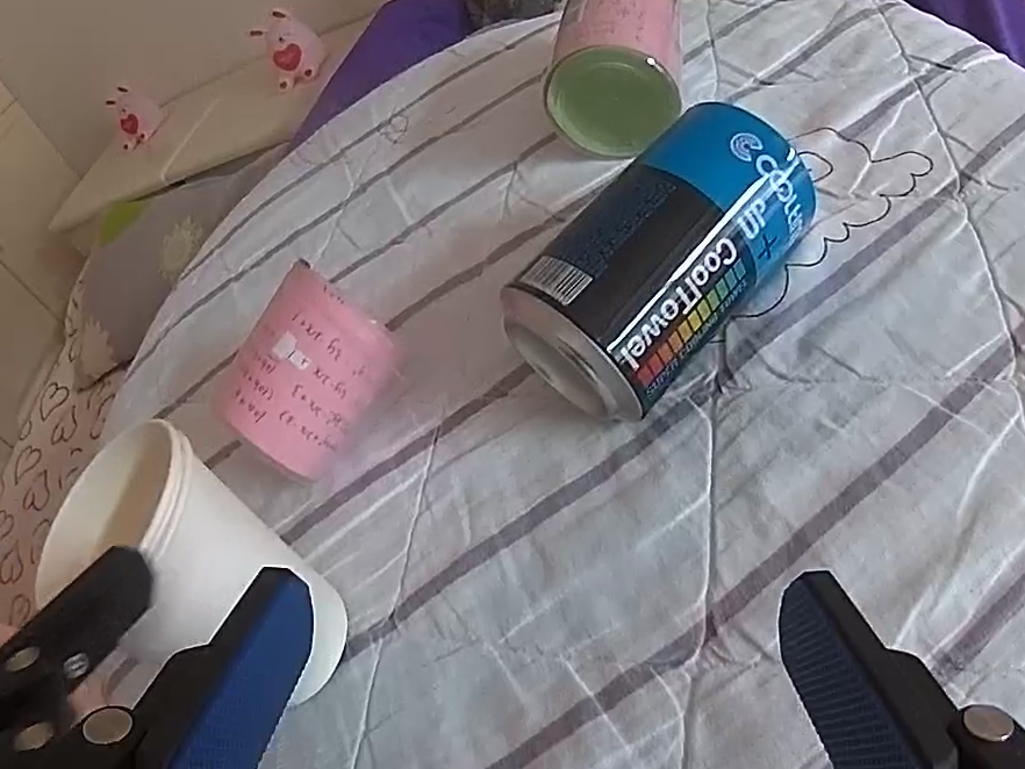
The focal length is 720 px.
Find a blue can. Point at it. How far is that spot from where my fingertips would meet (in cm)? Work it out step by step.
Where the fingertips would meet: pixel (547, 593), depth: about 12.9 cm
Blue can: pixel (694, 224), depth: about 21.8 cm
Ahead = object depth - fingertip depth = 21.8 - 12.9 = 8.9 cm
Right of the fingertips: about 4.7 cm
Down from the fingertips: about -9.0 cm
Distance = sqrt(ahead^2 + right^2 + down^2) = sqrt(8.9^2 + 4.7^2 + (-9.0)^2) = 13.5 cm
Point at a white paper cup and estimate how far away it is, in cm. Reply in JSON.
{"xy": [196, 560], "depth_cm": 17.1}
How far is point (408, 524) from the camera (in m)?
0.254
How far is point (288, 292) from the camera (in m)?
0.254
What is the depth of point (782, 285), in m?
0.255
